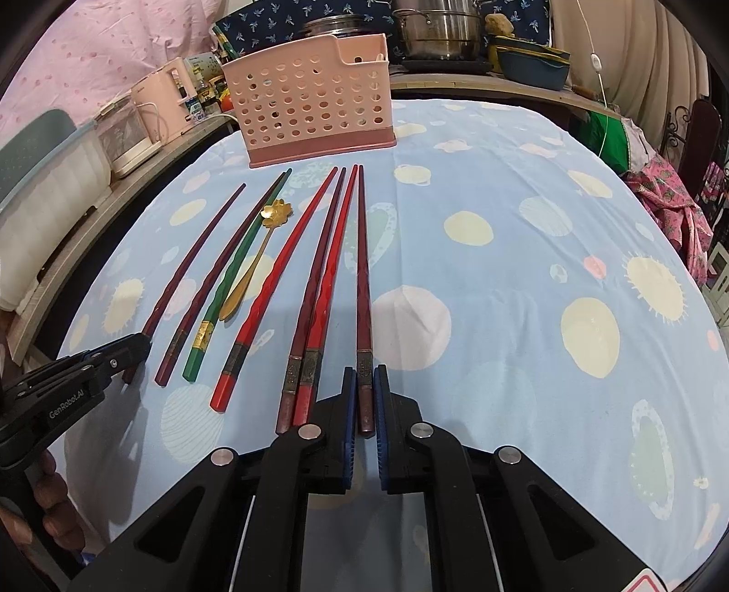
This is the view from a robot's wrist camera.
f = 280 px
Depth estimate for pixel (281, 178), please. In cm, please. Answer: 27.5 centimeters
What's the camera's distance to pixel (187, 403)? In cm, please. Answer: 13.0 centimeters
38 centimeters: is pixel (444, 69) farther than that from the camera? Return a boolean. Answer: true
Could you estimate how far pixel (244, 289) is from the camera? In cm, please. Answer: 17.7 centimeters
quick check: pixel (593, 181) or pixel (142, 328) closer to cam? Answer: pixel (142, 328)
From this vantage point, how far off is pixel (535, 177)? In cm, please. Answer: 21.8 centimeters
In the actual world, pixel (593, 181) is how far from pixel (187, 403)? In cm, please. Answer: 40.3 centimeters
